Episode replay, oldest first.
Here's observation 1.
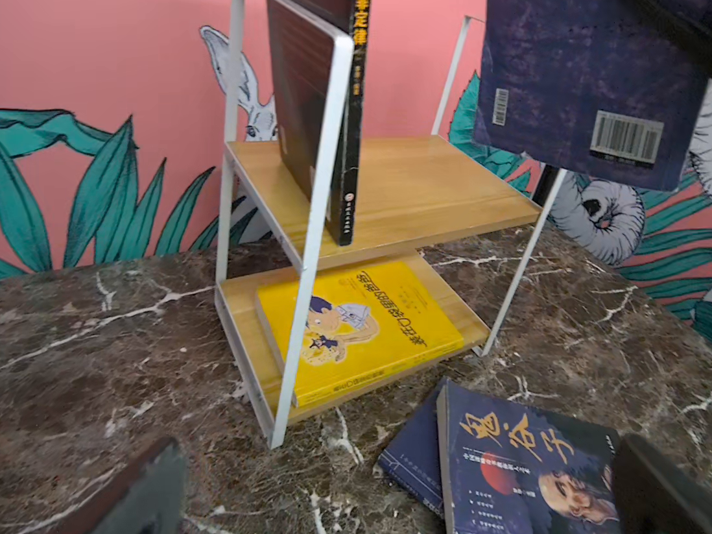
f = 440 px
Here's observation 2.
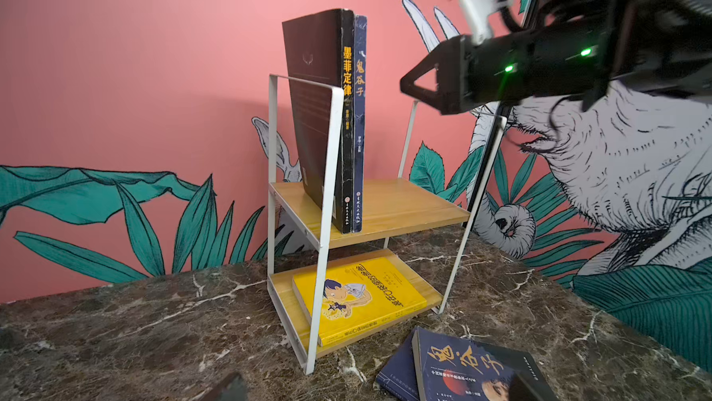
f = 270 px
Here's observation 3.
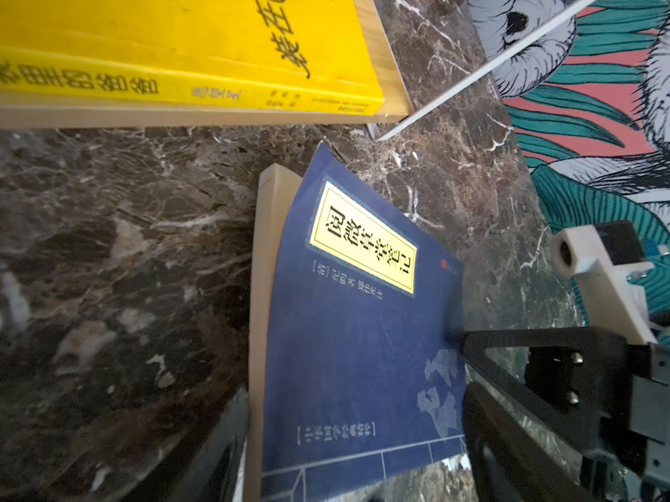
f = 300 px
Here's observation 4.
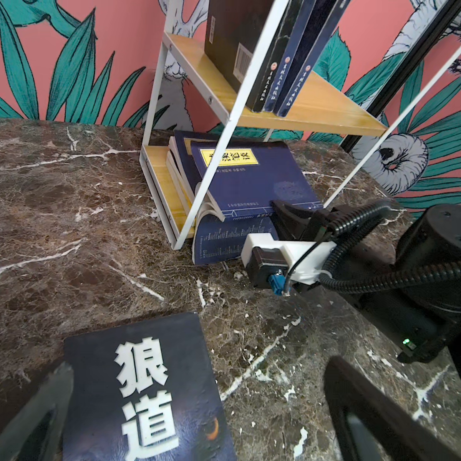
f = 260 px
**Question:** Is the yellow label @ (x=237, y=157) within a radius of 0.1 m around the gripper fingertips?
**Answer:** No.

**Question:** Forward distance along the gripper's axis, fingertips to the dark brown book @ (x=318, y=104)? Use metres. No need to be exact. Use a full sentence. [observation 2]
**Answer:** For the fingertips to be even with the dark brown book @ (x=318, y=104), the arm must advance 0.26 m.

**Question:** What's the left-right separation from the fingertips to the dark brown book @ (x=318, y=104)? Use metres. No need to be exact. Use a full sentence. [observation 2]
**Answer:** The lateral offset of the dark brown book @ (x=318, y=104) from the gripper fingertips is 0.06 m left.

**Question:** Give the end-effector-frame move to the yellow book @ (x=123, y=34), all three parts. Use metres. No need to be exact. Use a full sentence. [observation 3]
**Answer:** The gripper-frame move from the fingertips to the yellow book @ (x=123, y=34) is 0.07 m left, 0.10 m up and 0.04 m forward.

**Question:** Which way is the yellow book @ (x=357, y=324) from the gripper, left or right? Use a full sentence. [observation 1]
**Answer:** Horizontally, the yellow book @ (x=357, y=324) is offset from the gripper to the left.

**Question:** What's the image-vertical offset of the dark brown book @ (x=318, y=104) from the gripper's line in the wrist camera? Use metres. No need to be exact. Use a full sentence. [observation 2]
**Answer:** Viewed through the wrist-mounted camera, the dark brown book @ (x=318, y=104) is displaced vertically from the gripper's boresight by 0.07 m up.

